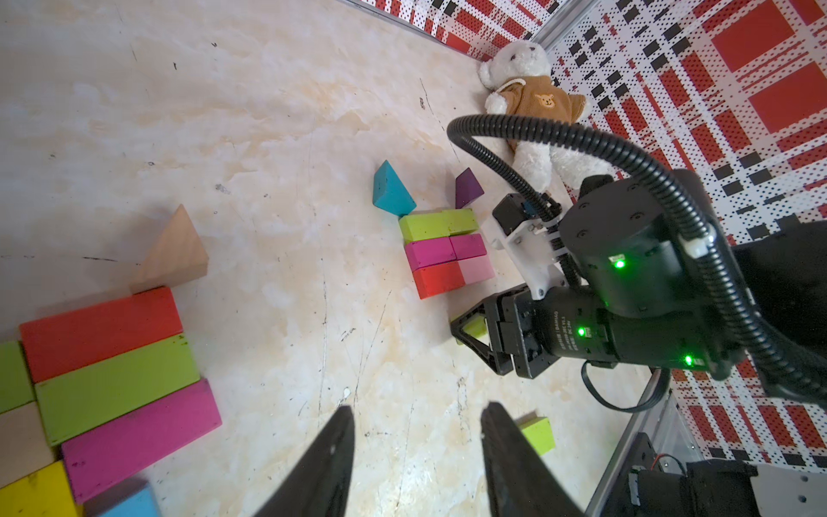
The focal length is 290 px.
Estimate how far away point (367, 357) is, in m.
0.259
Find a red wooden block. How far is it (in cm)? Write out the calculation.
Pixel: (99, 332)
Endpoints: (92, 306), (109, 358)
Span in pixels = sqrt((109 - 92)^2 + (358 - 306)^2) = 55 px
Actual span: about 2.9 cm
Distance = focal length * actual span / span in pixels = 290 * 2.9 / 55 = 15.3 cm
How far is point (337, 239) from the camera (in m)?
0.281
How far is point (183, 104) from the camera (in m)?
0.241
